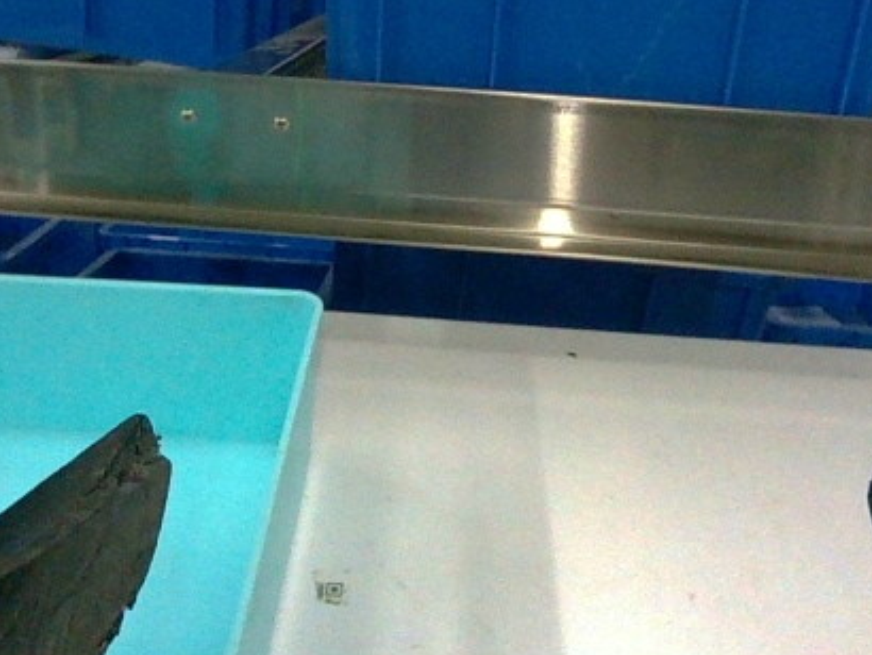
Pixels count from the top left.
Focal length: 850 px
Quick check: fingertips to the small sticker at (330, 590), along the approach axis, how far in mm? Number only. -> 192
how to center the jaws on the small sticker at (330, 590)? left or right, up or down, how much
(in mm) -> left: 65 / down: 270
